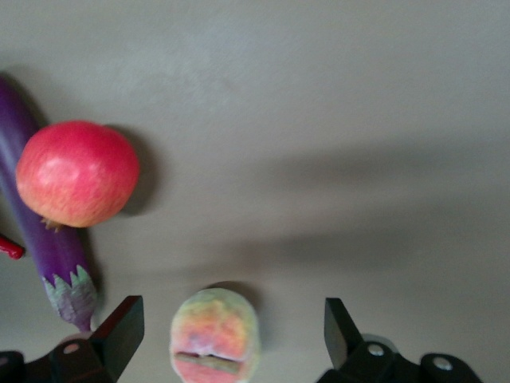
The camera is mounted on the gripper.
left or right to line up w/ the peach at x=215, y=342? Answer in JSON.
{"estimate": "left"}
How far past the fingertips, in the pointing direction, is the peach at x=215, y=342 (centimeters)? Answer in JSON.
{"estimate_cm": 6.1}
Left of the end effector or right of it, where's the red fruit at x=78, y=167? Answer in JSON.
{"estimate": "left"}
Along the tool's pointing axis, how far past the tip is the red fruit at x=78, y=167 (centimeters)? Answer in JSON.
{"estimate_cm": 4.4}
